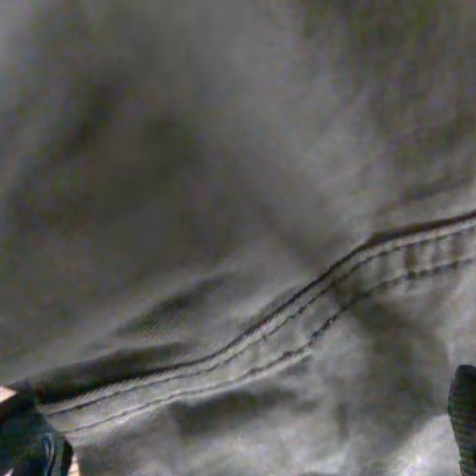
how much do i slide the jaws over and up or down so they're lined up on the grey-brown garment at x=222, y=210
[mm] 9 to the left / 34 up
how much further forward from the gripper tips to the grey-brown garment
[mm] 23
